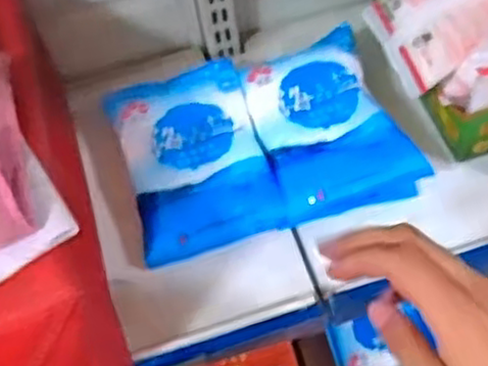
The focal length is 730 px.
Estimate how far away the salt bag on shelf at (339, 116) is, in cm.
60.0
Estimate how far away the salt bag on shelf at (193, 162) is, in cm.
59.7
